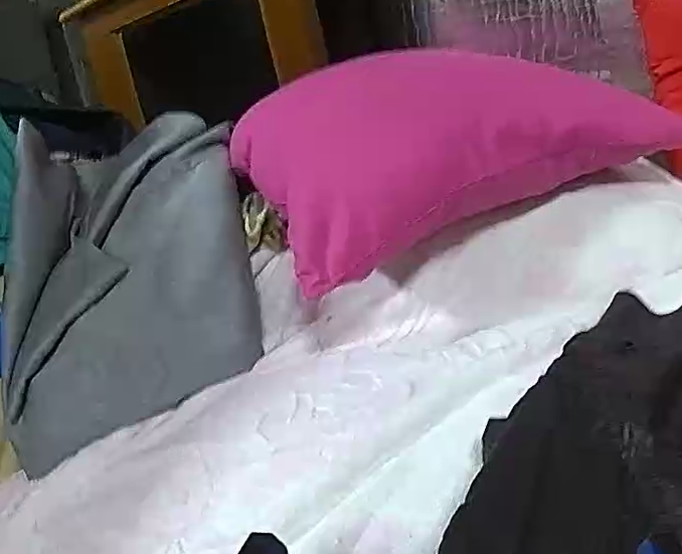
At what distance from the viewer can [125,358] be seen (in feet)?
1.79

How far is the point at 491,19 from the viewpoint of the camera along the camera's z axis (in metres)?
0.93

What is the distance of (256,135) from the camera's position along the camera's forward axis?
61.5 centimetres

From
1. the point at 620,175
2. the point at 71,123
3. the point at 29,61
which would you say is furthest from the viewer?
the point at 29,61

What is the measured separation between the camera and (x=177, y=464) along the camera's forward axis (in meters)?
0.45

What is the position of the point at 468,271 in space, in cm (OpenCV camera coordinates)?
(11.5, -0.5, 55.2)

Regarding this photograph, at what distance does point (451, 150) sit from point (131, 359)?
13.18 inches

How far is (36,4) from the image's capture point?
3.78 metres

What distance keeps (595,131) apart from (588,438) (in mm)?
333

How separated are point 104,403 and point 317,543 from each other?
29.0cm

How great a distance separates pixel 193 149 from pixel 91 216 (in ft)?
0.45

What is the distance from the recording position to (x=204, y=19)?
0.88 meters

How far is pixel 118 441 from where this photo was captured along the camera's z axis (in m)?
0.50

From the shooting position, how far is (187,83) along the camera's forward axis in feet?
3.14

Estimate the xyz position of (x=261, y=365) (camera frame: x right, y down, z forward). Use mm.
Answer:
(-74, 79, 557)

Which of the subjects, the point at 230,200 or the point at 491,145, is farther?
the point at 230,200

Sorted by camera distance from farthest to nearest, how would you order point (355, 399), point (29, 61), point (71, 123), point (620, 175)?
point (29, 61), point (71, 123), point (620, 175), point (355, 399)

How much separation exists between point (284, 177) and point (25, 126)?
33.7 cm

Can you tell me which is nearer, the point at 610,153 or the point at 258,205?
the point at 610,153

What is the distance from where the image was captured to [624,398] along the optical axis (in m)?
0.29

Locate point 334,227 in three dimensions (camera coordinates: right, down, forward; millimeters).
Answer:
(-6, -38, 478)

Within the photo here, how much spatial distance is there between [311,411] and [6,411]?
30.5cm

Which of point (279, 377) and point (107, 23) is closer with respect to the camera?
point (279, 377)
